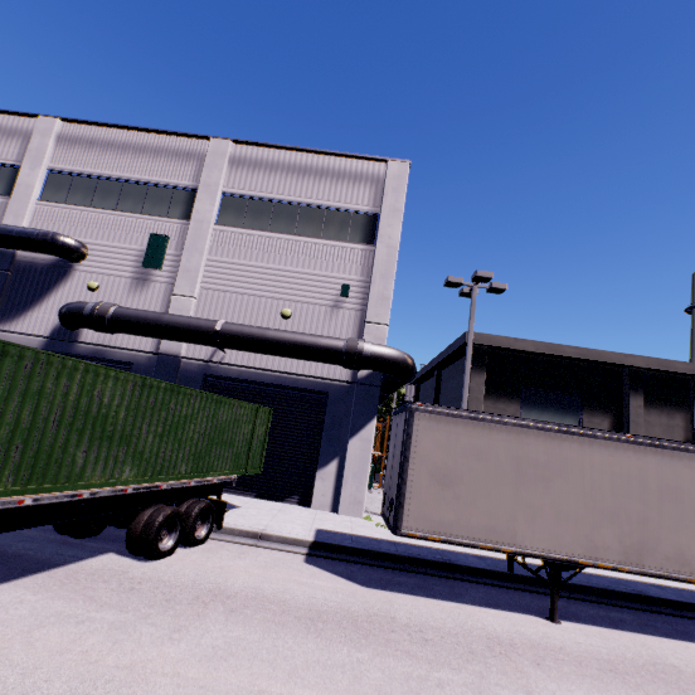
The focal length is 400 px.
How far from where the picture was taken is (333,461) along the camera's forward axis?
15326 mm

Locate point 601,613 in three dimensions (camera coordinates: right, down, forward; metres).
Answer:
(5.83, 6.13, 9.30)

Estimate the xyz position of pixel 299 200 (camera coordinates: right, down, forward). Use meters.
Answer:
(-2.14, -6.40, 17.70)

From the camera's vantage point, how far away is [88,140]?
59.7ft

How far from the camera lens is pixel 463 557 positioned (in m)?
11.4

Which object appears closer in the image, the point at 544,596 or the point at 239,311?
the point at 544,596

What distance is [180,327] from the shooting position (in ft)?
48.5

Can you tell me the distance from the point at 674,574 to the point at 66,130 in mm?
26353

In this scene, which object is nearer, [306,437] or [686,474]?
[686,474]

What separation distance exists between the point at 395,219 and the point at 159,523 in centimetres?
1423

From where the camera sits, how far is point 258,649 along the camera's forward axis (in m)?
5.50

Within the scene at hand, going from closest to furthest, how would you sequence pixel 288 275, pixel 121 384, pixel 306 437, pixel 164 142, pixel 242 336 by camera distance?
1. pixel 121 384
2. pixel 242 336
3. pixel 306 437
4. pixel 288 275
5. pixel 164 142

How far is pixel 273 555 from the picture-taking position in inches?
379

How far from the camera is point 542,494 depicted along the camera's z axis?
8.67m

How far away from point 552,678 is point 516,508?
303 centimetres

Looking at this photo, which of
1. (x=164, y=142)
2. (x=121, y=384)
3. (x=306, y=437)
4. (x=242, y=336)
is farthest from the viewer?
(x=164, y=142)

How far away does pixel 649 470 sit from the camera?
8823 millimetres

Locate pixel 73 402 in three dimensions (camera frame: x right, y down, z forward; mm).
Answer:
(-4480, 897, 6440)

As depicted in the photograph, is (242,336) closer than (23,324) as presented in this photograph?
Yes

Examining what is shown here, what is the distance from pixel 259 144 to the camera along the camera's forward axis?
59.2 ft

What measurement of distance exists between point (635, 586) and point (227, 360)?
14980 millimetres

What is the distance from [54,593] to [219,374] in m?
10.3

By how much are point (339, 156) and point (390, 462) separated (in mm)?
13951
